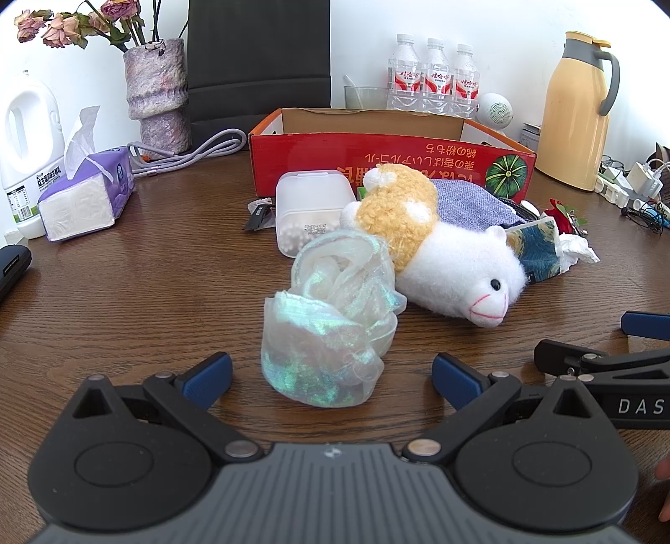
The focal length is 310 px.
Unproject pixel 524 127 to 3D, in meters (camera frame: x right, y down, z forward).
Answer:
(0.436, -0.351, 0.556)

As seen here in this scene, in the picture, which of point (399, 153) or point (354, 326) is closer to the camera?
point (354, 326)

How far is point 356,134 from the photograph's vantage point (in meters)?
0.284

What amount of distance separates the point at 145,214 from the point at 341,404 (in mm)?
316

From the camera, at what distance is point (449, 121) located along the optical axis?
46.7 centimetres

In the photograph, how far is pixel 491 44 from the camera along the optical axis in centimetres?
45.8

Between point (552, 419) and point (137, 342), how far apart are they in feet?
0.670

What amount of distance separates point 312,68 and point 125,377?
49.6 centimetres

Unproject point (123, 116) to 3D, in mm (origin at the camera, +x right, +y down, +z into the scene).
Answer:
(-477, -372, 515)

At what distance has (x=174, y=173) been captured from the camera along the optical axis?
0.415 metres

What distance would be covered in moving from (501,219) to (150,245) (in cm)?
30.7

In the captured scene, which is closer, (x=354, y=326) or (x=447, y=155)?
(x=354, y=326)

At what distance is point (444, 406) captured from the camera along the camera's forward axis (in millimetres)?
136

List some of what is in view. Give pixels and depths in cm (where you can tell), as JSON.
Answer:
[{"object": "detergent bottle", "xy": [29, 138]}, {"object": "white cotton-swab box", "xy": [310, 209], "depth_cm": 22.2}, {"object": "iridescent bath puff", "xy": [330, 322], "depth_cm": 11.1}, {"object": "red cardboard box", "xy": [389, 157]}, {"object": "purple tissue pack", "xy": [87, 196], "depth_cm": 25.0}]

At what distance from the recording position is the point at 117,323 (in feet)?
0.574

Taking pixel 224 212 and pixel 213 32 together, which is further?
pixel 213 32

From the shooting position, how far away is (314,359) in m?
0.111

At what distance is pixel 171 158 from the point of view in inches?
17.77
